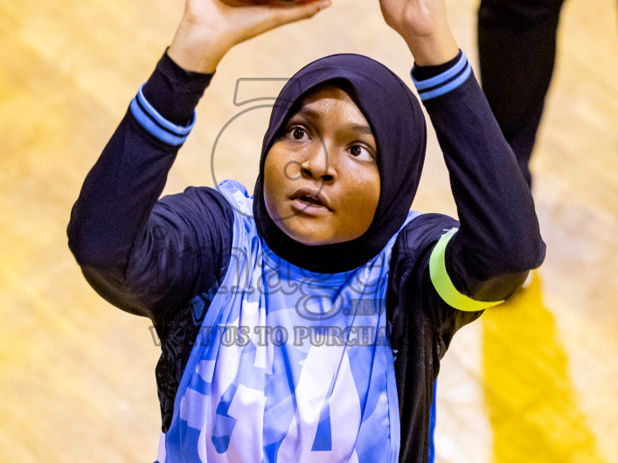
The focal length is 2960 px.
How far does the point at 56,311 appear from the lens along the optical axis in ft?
18.3

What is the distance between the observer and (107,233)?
3.21 metres

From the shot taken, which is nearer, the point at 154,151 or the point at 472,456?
the point at 154,151

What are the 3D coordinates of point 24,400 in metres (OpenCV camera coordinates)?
(-0.51, 0.30, 5.31)

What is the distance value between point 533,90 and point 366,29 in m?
1.23

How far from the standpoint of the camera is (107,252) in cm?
322

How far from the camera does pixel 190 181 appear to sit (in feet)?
19.7

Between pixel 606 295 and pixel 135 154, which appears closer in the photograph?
pixel 135 154

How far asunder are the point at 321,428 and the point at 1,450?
68.8 inches

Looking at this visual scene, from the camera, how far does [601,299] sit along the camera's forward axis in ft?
19.1

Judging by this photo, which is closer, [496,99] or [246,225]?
[246,225]

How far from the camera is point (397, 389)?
3602 mm

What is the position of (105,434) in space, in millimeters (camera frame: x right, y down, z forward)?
(-361, 360, 5238)

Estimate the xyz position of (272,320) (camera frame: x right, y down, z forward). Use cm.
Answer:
(-4, 11, 353)

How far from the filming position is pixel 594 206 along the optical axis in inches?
241

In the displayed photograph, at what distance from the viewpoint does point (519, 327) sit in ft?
18.7

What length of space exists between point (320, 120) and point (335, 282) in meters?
0.21

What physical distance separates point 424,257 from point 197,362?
0.99 feet

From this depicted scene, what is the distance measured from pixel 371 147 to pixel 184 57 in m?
0.36

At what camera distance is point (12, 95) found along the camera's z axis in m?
6.29

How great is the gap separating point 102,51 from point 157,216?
3034 mm
